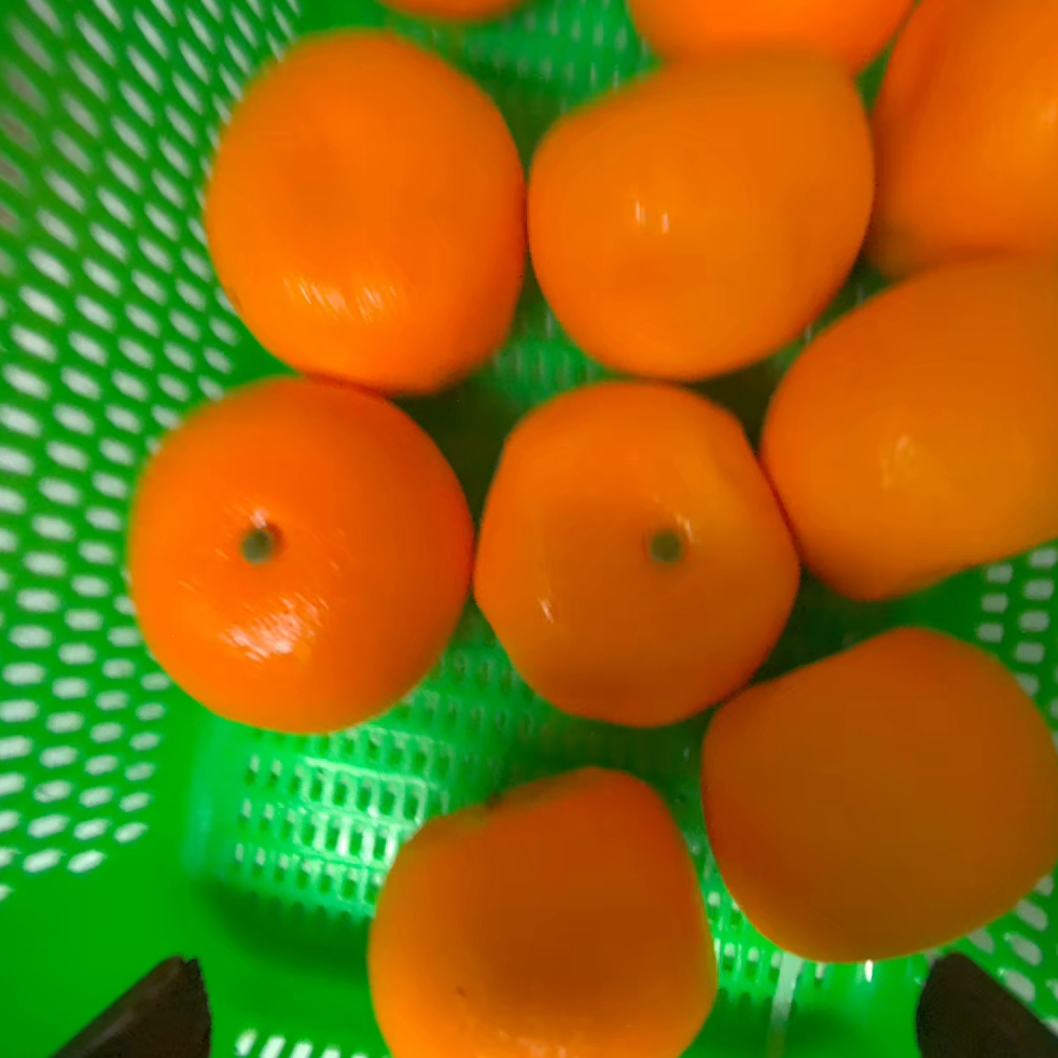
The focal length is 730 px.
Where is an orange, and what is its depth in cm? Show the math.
Position in the image: (543, 980)
Endpoints: (376, 1019), (701, 897)
Size in pixels = √((701 - 376)² + (1019 - 897)²) = 347 px
True size ≈ 7.0 cm
Depth = focal length · true size / size in pixels = 730 · 7.0 / 347 = 14.7 cm
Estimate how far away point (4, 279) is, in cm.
13.3
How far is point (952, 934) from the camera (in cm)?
13.6
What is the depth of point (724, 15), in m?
0.167
